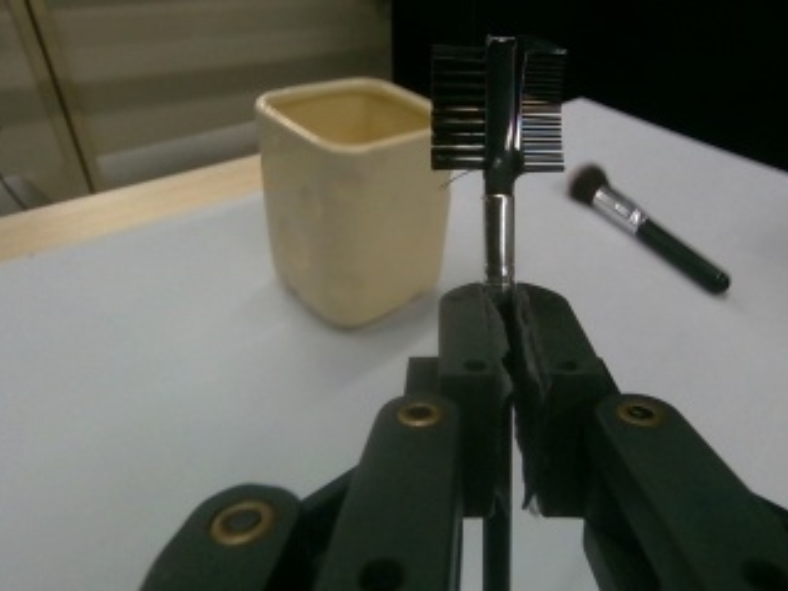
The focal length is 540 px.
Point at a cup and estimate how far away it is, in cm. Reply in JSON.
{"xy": [355, 193], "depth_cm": 24.1}
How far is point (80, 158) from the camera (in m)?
1.295
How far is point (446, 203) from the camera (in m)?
0.289
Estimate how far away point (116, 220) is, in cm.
39.3
